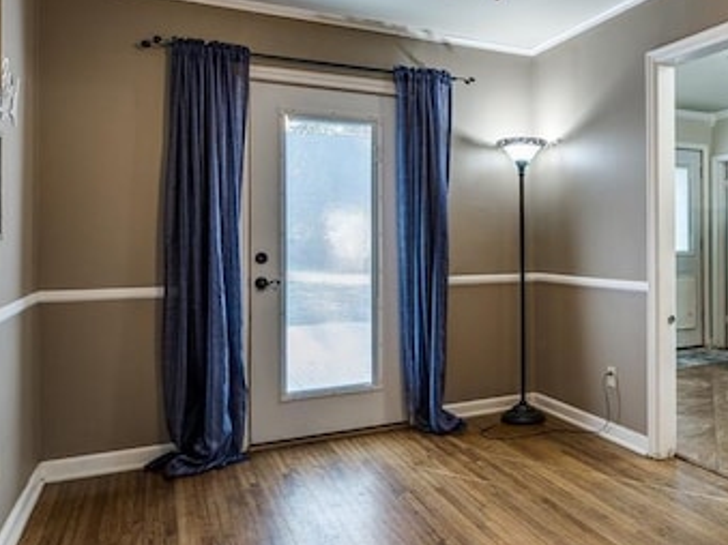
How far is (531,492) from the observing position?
288 centimetres

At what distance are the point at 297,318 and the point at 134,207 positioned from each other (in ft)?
3.39

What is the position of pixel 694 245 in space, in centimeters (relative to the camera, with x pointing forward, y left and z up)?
(617, -353, 28)

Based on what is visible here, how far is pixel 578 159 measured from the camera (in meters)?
3.75

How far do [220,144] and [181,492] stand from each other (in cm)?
173

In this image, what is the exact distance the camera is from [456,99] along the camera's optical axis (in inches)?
159

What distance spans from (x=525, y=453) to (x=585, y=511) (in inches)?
30.1

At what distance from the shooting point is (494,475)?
3115mm

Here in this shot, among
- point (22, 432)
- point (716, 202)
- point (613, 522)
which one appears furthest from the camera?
point (716, 202)

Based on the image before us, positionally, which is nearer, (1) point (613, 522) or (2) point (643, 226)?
(1) point (613, 522)

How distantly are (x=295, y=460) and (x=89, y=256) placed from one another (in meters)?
1.48

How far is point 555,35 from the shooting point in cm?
387

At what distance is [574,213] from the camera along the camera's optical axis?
380cm

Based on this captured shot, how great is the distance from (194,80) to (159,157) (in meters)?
0.44

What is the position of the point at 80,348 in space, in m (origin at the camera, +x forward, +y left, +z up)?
(3.48, 1.37, -0.37)

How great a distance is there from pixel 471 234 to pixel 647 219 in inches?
48.6

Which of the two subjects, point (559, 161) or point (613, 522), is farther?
point (559, 161)

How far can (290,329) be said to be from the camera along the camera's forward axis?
376cm

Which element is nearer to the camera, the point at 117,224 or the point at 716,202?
the point at 117,224

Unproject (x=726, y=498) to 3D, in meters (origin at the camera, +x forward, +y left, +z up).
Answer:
(2.64, -1.65, -1.03)

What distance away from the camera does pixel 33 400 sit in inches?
130

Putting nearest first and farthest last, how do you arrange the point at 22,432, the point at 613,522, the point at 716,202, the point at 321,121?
the point at 613,522 → the point at 22,432 → the point at 321,121 → the point at 716,202

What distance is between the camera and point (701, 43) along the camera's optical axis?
275 centimetres
